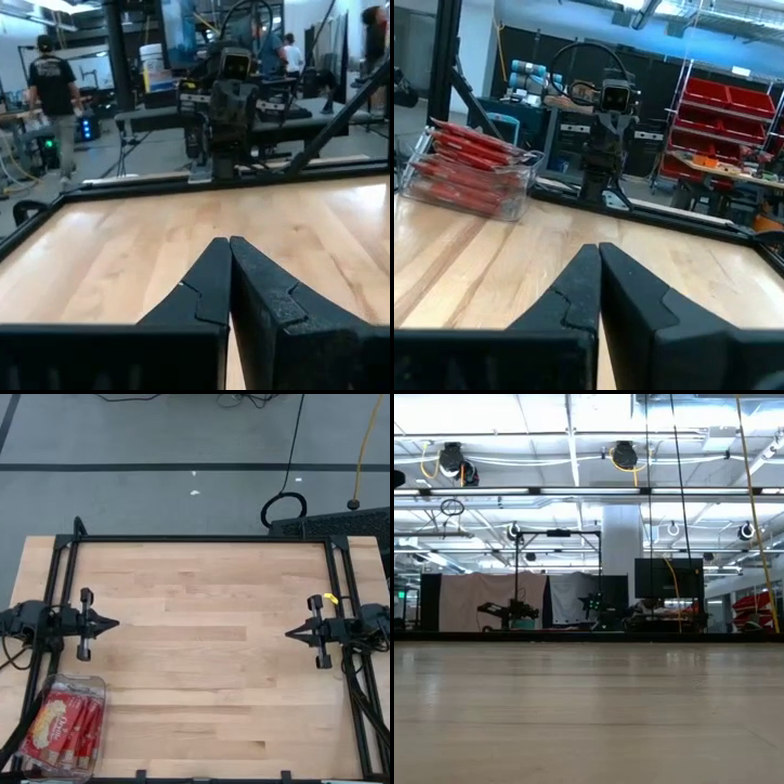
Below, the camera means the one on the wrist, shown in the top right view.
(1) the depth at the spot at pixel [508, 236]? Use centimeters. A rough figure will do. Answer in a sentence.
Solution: In camera coordinates, the spot at pixel [508, 236] has a depth of 55 centimeters.
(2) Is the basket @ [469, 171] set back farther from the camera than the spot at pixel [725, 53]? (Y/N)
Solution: N
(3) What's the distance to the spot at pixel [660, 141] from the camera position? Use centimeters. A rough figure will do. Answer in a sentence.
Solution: Relative to the camera, the spot at pixel [660, 141] sits at a depth of 60 centimeters.
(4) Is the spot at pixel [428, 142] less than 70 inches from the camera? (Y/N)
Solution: Y
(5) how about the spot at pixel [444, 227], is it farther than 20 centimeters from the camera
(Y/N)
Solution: Y
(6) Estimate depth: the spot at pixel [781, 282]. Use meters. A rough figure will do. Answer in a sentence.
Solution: The depth of the spot at pixel [781, 282] is 0.63 meters.
